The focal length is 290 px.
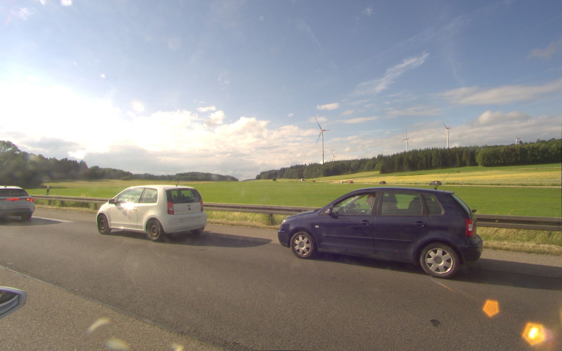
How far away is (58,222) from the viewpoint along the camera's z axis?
11.5 m

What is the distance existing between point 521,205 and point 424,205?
124 feet

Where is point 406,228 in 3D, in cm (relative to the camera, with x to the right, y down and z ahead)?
(210, 76, 483)

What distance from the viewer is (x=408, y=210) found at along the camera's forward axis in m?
5.99

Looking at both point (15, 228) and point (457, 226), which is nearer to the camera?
point (457, 226)

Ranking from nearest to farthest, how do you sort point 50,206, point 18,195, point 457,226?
point 457,226
point 18,195
point 50,206

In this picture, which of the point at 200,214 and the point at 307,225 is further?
the point at 200,214

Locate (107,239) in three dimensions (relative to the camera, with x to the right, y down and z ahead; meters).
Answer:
(-4.75, 1.53, 7.84)

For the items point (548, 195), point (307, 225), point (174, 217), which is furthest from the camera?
point (548, 195)

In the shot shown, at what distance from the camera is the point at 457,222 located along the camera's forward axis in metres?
4.53

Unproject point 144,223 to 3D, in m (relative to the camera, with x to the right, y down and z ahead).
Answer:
(-3.69, 1.12, 7.75)

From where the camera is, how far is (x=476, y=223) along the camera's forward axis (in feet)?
14.8

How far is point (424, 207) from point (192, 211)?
5.88 m

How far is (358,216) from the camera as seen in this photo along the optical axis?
6581 millimetres

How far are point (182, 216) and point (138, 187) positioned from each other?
169 centimetres

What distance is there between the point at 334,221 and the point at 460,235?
2.05 meters

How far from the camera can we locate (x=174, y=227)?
748 cm

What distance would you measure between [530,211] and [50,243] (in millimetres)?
35391

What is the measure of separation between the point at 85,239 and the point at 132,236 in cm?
114

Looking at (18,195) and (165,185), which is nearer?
(165,185)

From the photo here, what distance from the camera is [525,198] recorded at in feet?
138

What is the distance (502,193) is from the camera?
178 feet

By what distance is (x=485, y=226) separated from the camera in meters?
7.19
